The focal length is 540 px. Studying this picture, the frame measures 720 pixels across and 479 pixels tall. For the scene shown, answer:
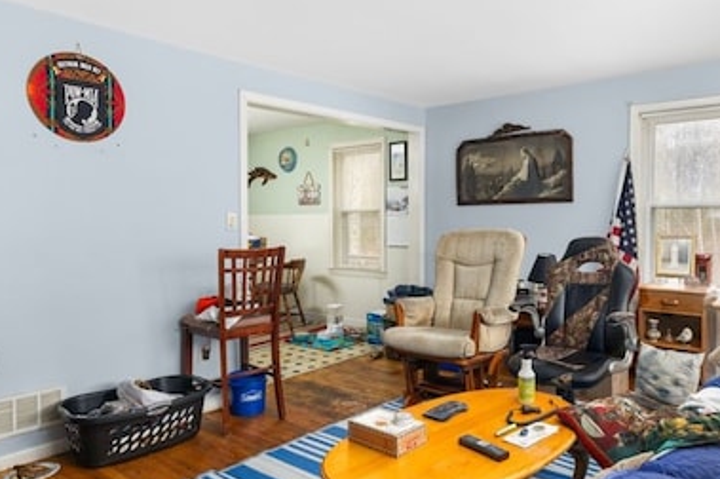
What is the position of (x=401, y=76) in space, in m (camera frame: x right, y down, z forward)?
(0.35, -1.28, 4.19)

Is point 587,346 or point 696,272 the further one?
point 696,272

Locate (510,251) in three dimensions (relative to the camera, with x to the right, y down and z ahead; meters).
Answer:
(1.02, 0.08, 3.51)

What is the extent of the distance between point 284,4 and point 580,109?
104 inches

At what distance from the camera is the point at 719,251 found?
366 cm

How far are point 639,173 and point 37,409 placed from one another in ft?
13.7

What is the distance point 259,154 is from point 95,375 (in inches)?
171

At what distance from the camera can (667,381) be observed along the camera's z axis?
260cm

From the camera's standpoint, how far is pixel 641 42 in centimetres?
322

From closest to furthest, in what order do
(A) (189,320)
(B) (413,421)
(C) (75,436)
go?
(B) (413,421)
(C) (75,436)
(A) (189,320)

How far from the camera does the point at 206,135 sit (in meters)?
3.64

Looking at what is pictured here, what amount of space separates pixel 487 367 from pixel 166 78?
2679 millimetres

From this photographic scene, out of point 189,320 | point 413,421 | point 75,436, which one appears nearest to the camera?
point 413,421

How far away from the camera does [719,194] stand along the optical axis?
3.64 metres

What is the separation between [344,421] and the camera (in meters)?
3.28

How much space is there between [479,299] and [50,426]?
2565 mm

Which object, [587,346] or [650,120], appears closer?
[587,346]

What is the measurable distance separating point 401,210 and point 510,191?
4.13 feet

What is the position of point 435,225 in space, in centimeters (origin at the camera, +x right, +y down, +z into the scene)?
(78, -14, 529)

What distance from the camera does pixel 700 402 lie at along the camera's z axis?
1.90 meters

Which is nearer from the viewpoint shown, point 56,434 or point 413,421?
point 413,421

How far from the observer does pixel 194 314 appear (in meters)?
3.57

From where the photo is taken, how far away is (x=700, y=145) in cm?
373
